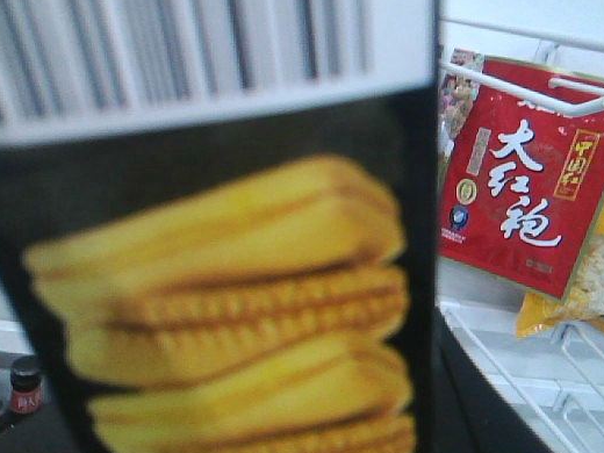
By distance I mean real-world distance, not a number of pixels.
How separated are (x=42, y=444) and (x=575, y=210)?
0.568 m

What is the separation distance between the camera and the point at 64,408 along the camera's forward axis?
2.59 inches

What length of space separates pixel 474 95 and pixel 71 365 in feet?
1.732

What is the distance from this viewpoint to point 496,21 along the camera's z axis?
1.793ft

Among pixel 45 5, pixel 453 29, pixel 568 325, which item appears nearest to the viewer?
pixel 45 5

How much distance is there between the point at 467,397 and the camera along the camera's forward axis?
7.8 centimetres

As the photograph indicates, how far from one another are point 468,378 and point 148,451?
4.4 cm

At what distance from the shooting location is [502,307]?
2.240ft

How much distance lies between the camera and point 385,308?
2.45 inches

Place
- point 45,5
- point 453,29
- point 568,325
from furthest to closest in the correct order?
point 568,325 → point 453,29 → point 45,5

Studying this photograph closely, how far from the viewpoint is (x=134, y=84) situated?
2.02 inches

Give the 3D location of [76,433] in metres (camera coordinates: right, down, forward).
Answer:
(-0.026, 0.023, 0.067)

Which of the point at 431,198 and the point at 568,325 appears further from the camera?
the point at 568,325

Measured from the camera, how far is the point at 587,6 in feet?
1.805

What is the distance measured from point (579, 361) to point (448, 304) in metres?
0.224

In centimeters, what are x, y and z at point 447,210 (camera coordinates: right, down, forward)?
(15.4, -1.7, 60.4)

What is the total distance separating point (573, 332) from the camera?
691mm

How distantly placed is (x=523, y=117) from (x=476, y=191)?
85 millimetres

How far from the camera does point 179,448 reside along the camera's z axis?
0.205ft

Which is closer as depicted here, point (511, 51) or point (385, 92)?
point (385, 92)

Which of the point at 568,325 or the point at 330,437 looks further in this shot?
the point at 568,325

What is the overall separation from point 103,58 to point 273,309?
1.15 inches

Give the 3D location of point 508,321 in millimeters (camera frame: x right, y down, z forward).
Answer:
(241, 110, 680)
